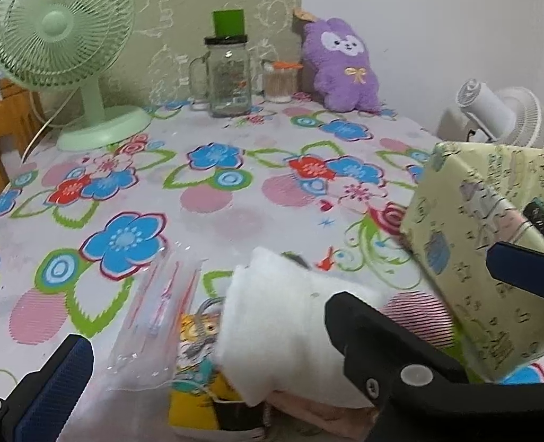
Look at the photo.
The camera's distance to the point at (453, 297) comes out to 8.3 in.
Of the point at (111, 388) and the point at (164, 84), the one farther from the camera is the point at (164, 84).
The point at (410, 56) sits 27.4 in from the camera.
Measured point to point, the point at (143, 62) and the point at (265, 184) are 16.4 in apart.
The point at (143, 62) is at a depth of 21.8 in.
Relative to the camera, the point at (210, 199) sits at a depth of 12.9 in.
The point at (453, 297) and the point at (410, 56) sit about 27.9 in from each other.
